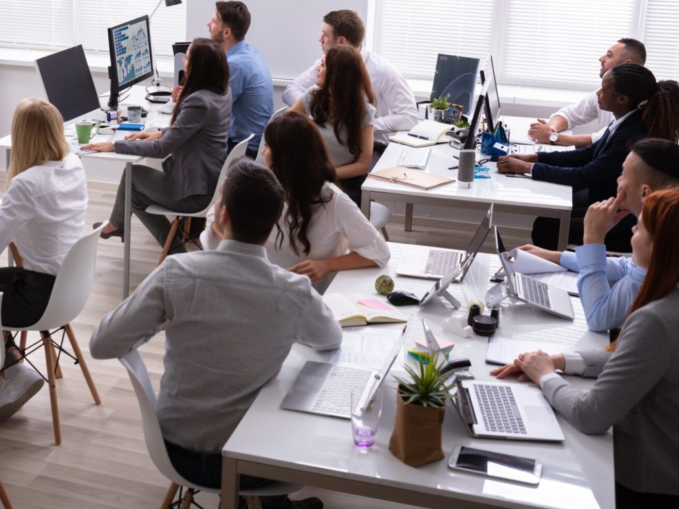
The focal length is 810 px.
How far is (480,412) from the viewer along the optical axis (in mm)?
1990

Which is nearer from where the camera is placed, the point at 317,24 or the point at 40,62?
the point at 40,62

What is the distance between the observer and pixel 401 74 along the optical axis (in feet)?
18.6

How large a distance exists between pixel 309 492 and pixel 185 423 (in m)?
0.91

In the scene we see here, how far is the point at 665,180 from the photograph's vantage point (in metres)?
2.58

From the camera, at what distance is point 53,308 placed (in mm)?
2953

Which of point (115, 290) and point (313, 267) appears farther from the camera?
point (115, 290)

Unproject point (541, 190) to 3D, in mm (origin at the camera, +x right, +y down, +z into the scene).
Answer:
(956, -301, 3808)

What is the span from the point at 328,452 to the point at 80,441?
5.45 feet

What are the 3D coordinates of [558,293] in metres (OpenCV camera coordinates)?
(0.74, 0.13, 2.73)

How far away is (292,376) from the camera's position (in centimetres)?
214

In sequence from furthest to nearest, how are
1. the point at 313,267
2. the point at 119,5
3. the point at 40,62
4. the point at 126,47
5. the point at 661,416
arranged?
the point at 119,5
the point at 126,47
the point at 40,62
the point at 313,267
the point at 661,416

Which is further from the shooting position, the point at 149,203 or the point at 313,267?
the point at 149,203

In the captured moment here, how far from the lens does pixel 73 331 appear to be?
3944mm

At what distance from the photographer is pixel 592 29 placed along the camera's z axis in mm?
5471

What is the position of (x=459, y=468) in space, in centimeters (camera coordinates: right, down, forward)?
(26, 47, 178)

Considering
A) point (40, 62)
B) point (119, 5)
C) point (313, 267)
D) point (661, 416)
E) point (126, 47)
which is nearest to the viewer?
point (661, 416)

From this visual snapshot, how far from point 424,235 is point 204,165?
73.9 inches

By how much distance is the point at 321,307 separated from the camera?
2113 mm

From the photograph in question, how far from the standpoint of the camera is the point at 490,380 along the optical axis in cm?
217

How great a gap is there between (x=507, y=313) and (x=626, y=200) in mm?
542

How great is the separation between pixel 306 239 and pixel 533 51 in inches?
136

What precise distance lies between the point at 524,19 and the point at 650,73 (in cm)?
211
